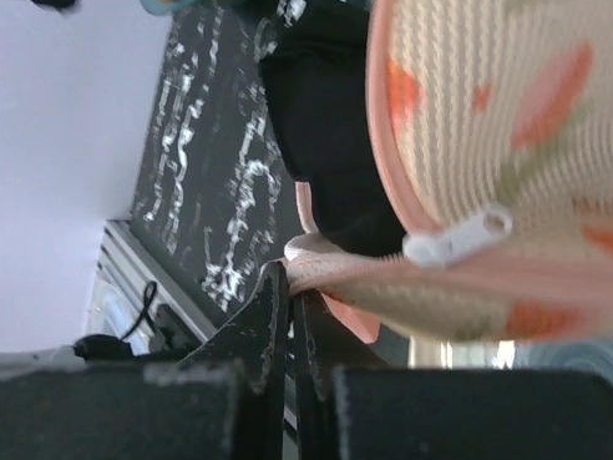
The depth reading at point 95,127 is 64.8cm.
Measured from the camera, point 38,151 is 61.8cm away.
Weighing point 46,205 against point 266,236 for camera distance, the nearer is point 266,236.
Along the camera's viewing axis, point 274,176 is 44.3cm out.
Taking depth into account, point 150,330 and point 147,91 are 32.4cm apart.
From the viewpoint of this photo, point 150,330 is 59.6cm away.
